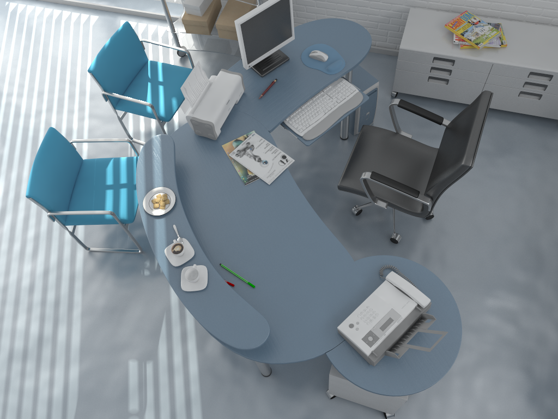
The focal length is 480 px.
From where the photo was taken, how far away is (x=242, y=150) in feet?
8.60

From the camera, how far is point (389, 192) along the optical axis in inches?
111

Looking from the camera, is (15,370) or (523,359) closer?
(523,359)

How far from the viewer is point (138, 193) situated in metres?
2.38

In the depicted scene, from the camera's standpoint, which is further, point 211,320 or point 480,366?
point 480,366

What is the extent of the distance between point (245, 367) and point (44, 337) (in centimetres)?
128

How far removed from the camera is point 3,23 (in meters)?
4.53

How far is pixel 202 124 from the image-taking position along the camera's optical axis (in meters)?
2.58

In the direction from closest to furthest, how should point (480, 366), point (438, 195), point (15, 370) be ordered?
point (438, 195) < point (480, 366) < point (15, 370)

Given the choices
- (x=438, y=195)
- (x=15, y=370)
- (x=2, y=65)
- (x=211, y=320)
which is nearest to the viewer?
(x=211, y=320)

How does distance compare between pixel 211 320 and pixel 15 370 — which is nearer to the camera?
pixel 211 320

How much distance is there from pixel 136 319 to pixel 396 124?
2013 millimetres

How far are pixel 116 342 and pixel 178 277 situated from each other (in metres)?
1.09

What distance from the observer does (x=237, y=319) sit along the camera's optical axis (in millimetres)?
2027

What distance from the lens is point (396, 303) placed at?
208 cm

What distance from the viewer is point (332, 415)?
8.67 feet

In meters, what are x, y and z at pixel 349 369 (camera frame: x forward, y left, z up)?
(2.03, -0.30, -0.67)

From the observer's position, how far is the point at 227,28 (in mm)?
3650

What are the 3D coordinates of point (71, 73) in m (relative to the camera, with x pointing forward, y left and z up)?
(4.13, 1.78, 1.16)

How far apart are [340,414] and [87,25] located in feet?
12.8

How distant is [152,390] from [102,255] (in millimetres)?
985

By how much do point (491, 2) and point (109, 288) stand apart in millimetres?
3204

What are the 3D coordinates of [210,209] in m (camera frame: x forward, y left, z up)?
(2.46, 0.35, 0.00)
